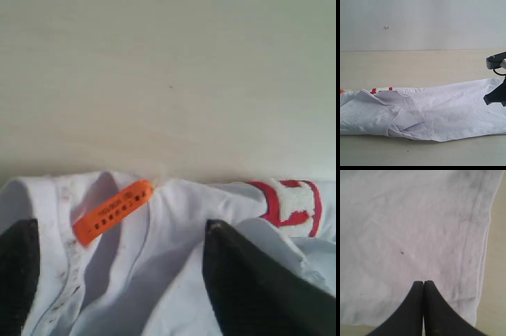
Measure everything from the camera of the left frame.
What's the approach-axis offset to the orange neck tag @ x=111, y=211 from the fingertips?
74 millimeters
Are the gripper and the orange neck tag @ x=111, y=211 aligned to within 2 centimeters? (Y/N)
N
